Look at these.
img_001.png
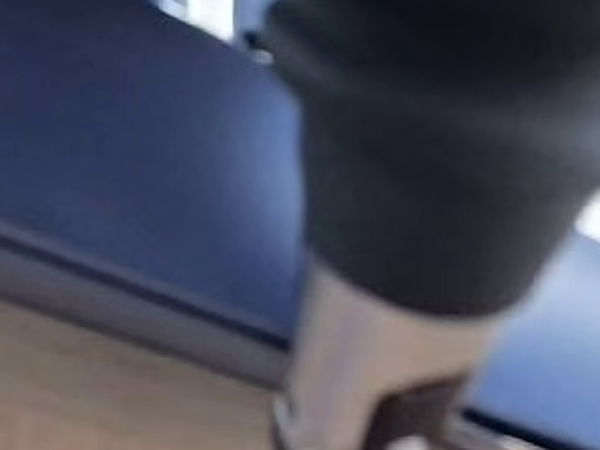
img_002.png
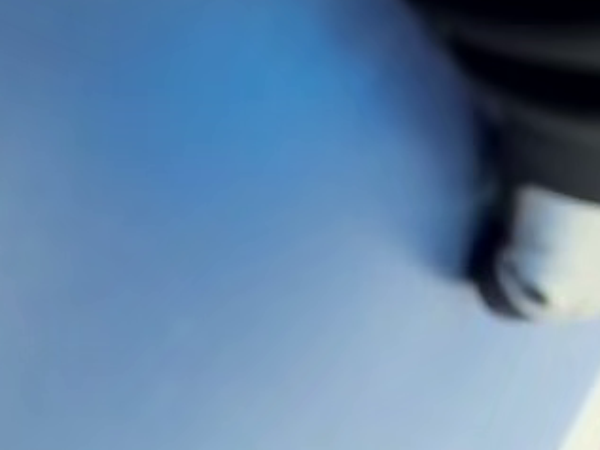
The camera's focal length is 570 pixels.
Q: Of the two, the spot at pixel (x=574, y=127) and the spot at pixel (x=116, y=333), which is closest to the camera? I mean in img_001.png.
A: When the spot at pixel (x=574, y=127) and the spot at pixel (x=116, y=333) are compared by distance to the camera, the closer is the spot at pixel (x=574, y=127).
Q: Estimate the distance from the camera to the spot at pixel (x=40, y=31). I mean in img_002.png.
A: Seen from the camera, the spot at pixel (x=40, y=31) lies at a depth of 7.8 centimeters.
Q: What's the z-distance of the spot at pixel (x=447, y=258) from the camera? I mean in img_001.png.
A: Relative to the camera, the spot at pixel (x=447, y=258) sits at a depth of 7.1 centimeters.
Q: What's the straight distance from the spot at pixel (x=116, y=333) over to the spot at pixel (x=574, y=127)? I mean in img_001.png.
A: Between the spot at pixel (x=116, y=333) and the spot at pixel (x=574, y=127), the distance is 7.0 centimeters.
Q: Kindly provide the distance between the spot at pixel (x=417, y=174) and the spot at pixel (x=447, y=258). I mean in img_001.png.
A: The segment joining the spot at pixel (x=417, y=174) and the spot at pixel (x=447, y=258) has a length of 1.2 centimeters.
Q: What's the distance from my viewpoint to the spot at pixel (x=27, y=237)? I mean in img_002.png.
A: The spot at pixel (x=27, y=237) has a depth from the camera of 9.4 centimeters.
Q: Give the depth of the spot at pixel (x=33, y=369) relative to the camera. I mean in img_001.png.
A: Measured from the camera, the spot at pixel (x=33, y=369) is 10.4 centimeters away.
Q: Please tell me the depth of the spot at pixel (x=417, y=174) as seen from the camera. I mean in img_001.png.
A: Relative to the camera, the spot at pixel (x=417, y=174) sits at a depth of 6.6 centimeters.
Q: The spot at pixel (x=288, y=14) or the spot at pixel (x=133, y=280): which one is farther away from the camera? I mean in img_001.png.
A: As for the spot at pixel (x=288, y=14) and the spot at pixel (x=133, y=280), the farther away is the spot at pixel (x=133, y=280).
